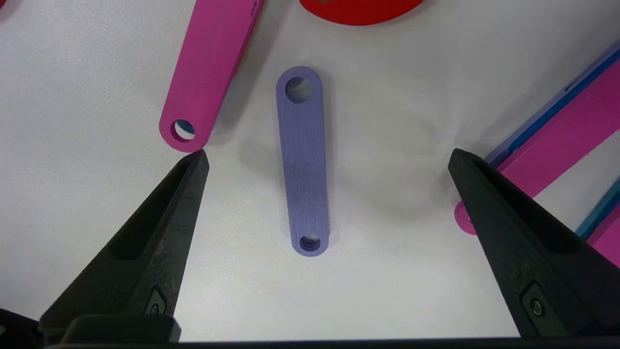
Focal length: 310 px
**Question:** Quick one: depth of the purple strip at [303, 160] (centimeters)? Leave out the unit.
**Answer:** 13.4

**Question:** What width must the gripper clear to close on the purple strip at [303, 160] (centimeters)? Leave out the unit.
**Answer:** 1.9

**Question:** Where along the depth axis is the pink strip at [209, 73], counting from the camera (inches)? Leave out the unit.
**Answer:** 4.5

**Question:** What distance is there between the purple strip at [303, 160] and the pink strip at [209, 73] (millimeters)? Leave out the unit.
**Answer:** 50

